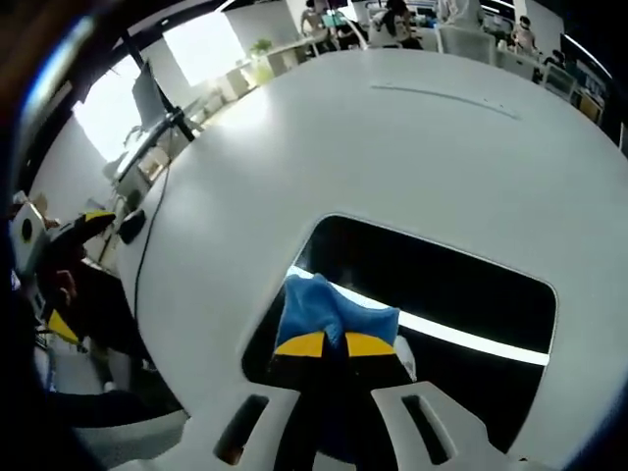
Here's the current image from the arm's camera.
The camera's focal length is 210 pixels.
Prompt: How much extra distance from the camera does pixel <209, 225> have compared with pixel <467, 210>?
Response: 7.7 cm

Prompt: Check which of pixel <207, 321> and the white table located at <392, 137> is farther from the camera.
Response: the white table located at <392, 137>

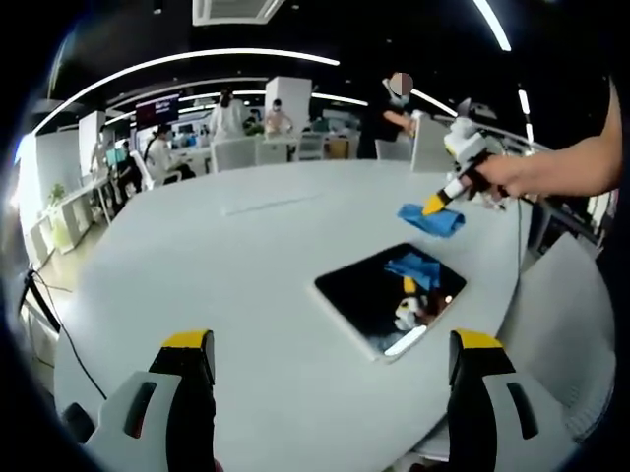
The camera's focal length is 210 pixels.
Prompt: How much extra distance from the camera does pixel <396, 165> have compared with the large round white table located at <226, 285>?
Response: 108.3 cm

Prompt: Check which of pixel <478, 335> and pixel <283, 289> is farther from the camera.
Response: pixel <283, 289>

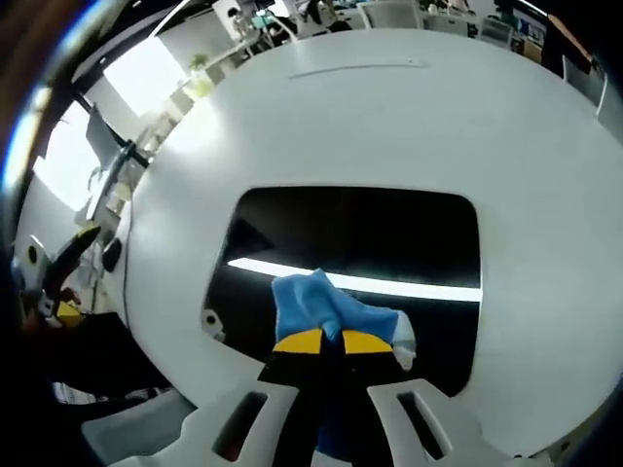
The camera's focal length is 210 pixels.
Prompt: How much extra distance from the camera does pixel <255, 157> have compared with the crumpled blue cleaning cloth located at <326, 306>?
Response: 12.7 cm

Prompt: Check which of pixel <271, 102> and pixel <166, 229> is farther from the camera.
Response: pixel <271, 102>

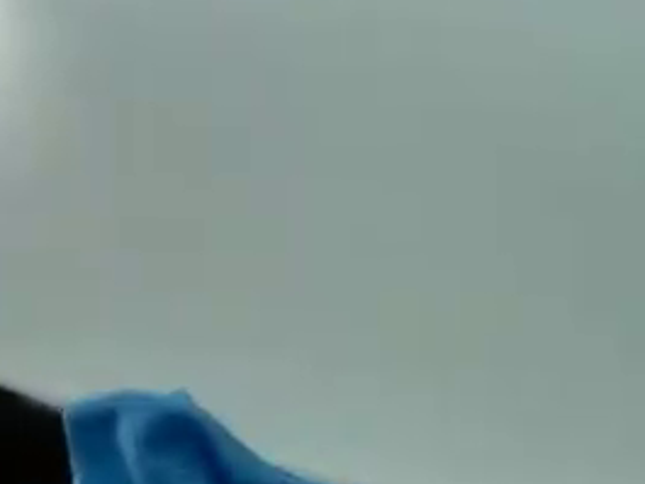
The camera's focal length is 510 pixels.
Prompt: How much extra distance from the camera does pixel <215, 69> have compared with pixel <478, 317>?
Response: 7.0 cm

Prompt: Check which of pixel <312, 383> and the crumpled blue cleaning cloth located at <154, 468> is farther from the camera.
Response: pixel <312, 383>

